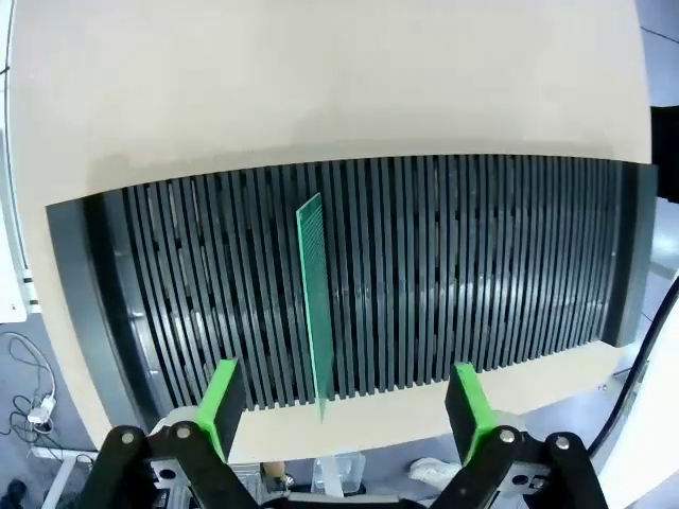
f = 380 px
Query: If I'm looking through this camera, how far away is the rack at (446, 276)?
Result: 10.7 in from the camera.
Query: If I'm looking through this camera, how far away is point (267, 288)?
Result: 9.9 in from the camera.
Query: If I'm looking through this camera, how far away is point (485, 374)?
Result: 12.7 in from the camera.
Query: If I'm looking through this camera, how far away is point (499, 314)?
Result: 11.4 in from the camera.
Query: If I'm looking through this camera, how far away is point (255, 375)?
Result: 10.5 in from the camera.
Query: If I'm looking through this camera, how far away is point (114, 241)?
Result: 8.8 in from the camera.
